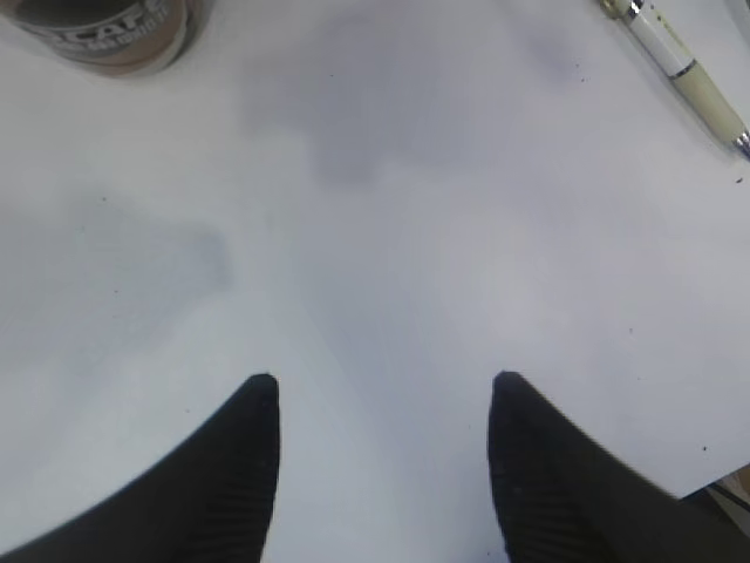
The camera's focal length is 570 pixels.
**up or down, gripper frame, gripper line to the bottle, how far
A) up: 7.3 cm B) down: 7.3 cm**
A) up: 7.3 cm

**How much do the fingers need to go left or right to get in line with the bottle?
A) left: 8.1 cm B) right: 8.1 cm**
A) left: 8.1 cm

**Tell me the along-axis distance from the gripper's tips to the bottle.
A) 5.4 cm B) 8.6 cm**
B) 8.6 cm

